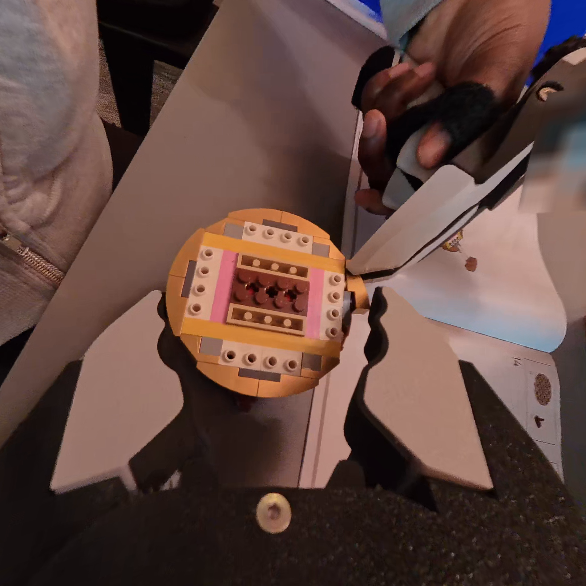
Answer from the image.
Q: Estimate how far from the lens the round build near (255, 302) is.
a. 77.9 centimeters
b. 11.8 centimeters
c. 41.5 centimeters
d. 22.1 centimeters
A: b
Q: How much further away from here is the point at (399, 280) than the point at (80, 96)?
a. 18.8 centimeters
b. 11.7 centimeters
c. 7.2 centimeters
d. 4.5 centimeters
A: c
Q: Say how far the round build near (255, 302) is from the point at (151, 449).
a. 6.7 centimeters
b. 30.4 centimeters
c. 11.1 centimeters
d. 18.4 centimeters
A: a
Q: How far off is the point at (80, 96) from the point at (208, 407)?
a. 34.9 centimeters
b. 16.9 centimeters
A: b
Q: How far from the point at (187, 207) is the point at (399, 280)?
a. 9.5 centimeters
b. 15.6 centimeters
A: b
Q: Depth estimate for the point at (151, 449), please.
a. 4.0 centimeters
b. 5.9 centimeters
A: b
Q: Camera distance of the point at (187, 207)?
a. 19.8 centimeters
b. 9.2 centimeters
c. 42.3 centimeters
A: a
